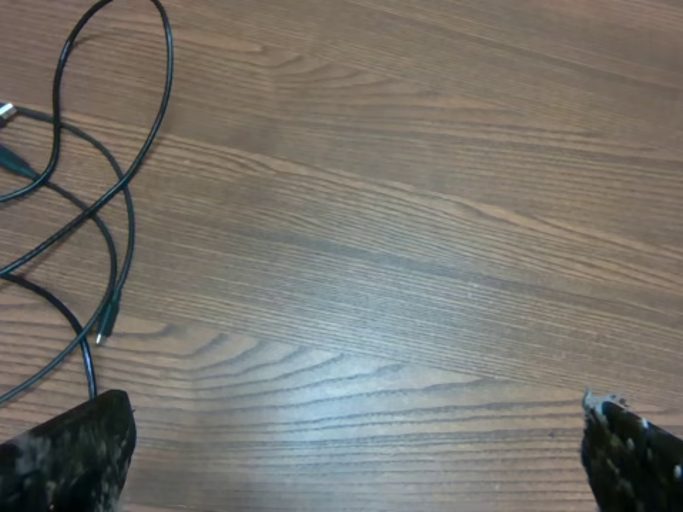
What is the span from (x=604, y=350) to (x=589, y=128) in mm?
245

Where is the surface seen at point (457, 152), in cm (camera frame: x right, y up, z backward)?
(11.5, 10.2, -45.2)

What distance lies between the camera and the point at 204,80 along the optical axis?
0.43 meters

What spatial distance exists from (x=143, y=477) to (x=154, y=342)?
0.301 ft

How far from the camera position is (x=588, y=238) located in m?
0.44

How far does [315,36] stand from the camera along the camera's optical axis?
0.47m

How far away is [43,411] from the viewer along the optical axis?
32.2 centimetres

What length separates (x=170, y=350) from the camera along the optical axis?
34.9cm

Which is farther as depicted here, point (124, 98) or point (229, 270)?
point (124, 98)

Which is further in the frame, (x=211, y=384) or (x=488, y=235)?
(x=488, y=235)

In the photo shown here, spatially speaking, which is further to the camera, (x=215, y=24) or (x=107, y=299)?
(x=215, y=24)

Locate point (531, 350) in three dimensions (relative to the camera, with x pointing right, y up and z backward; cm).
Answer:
(16.5, -8.2, -39.3)

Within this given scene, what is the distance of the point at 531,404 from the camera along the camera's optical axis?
0.38 m

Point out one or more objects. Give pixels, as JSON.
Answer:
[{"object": "strands", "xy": [46, 181]}]

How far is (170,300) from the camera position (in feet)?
1.19

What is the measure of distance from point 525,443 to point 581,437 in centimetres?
5.1

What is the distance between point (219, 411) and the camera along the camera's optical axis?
0.34 metres

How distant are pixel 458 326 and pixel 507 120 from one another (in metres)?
0.23
